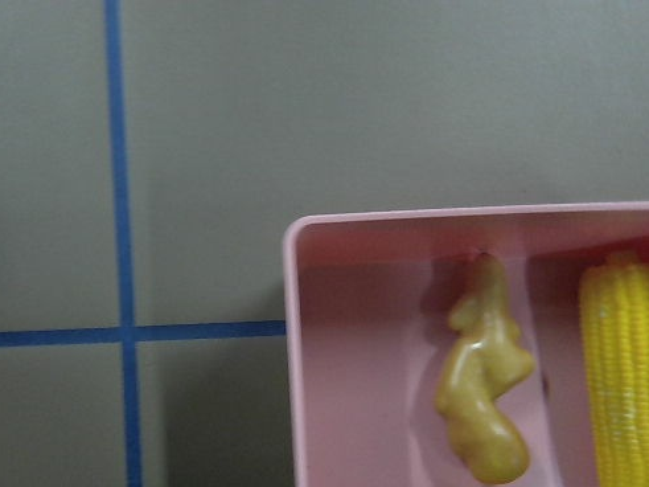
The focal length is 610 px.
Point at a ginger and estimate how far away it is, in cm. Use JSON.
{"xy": [487, 363], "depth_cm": 36.5}
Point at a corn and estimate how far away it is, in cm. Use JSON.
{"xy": [627, 297], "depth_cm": 35.1}
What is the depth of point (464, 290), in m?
0.394
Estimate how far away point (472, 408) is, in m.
0.362
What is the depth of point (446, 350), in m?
0.394
